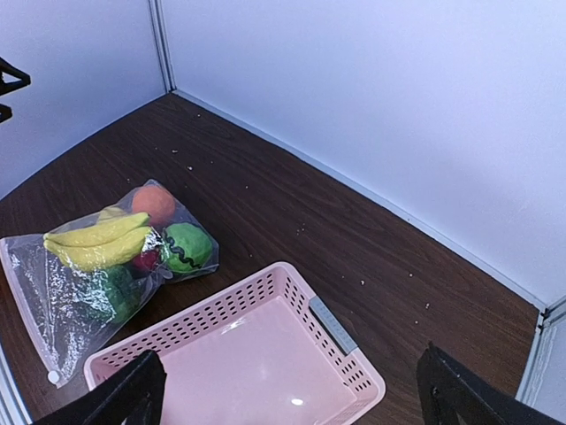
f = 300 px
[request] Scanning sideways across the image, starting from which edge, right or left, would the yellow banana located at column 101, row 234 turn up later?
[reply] right
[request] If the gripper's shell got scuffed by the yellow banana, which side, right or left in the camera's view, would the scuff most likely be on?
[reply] left
